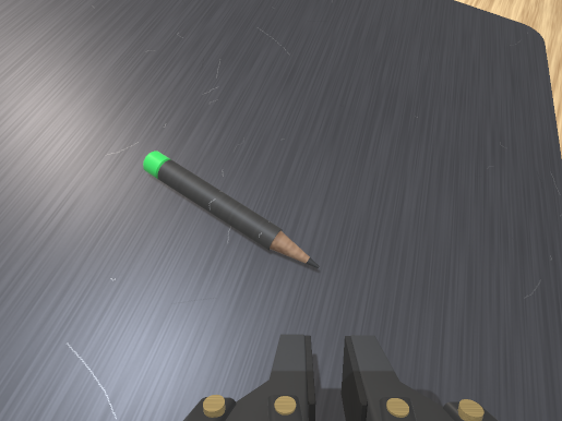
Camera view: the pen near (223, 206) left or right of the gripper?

Left

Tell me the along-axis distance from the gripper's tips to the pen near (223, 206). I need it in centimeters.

Approx. 4.8 centimeters

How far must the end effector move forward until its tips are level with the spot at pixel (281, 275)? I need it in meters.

Approx. 0.041 meters

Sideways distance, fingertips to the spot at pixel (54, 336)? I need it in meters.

0.093 meters left

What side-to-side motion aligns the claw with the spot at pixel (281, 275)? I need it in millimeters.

15 millimeters left

